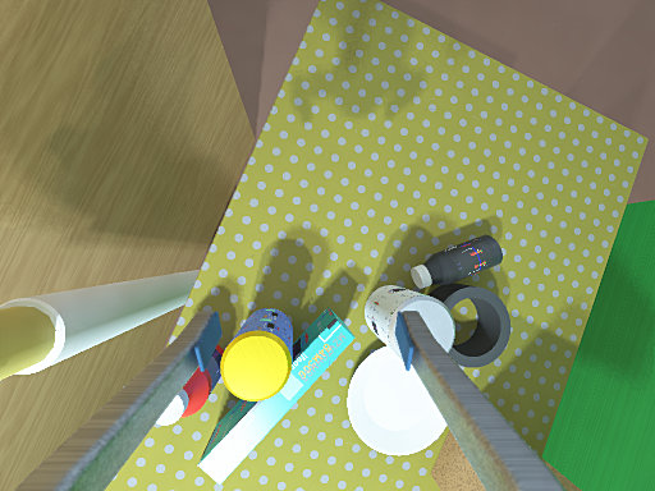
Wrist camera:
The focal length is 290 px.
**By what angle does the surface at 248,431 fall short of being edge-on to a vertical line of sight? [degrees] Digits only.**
90

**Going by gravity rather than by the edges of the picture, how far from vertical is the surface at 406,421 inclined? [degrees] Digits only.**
89

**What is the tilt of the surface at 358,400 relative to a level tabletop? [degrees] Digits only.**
25

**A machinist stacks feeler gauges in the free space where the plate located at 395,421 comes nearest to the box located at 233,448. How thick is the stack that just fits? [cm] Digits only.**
5.0

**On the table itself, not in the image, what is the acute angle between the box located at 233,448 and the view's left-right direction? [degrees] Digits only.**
46

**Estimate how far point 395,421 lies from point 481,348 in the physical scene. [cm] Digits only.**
15.5

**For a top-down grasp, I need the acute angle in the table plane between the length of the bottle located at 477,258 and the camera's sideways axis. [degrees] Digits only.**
20

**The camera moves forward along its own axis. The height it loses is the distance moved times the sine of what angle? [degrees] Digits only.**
83

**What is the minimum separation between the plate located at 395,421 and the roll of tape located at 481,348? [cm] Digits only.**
0.6

